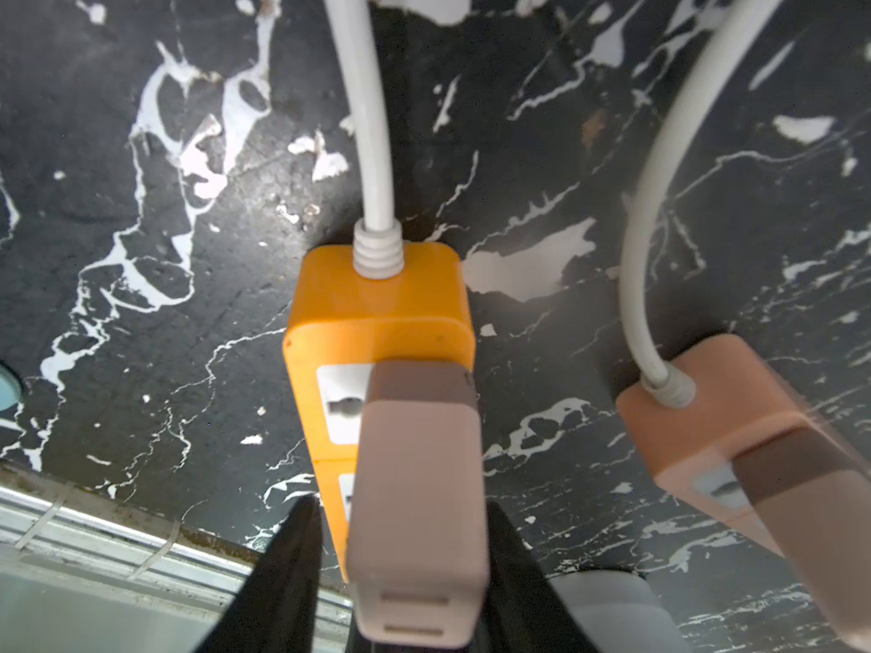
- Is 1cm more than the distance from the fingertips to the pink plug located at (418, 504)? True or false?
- false
